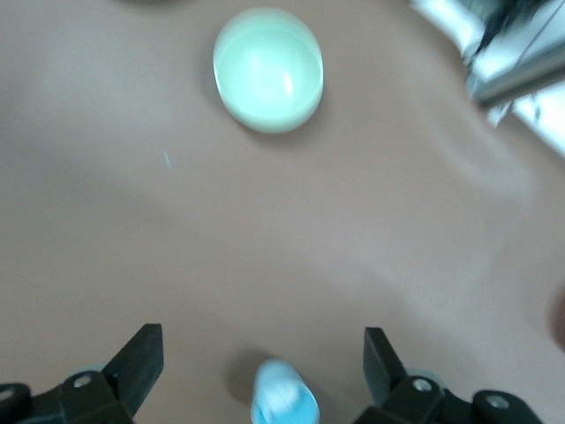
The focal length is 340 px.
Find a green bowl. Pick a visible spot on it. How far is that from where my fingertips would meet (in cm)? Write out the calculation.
Where the fingertips would meet: at (263, 345), depth ≈ 16.4 cm
Green bowl: at (267, 55), depth ≈ 45.7 cm
Forward = object depth - fingertip depth = 45.7 - 16.4 = 29.3 cm
Right of the fingertips ≈ -1.3 cm
Down from the fingertips ≈ -27.8 cm
Straight-line distance = √(forward² + right² + down²) = √(29.3² + (-1.3)² + (-27.8)²) = 40.4 cm
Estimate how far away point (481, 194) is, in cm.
51.7
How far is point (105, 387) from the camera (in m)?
0.11
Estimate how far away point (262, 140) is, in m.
0.47
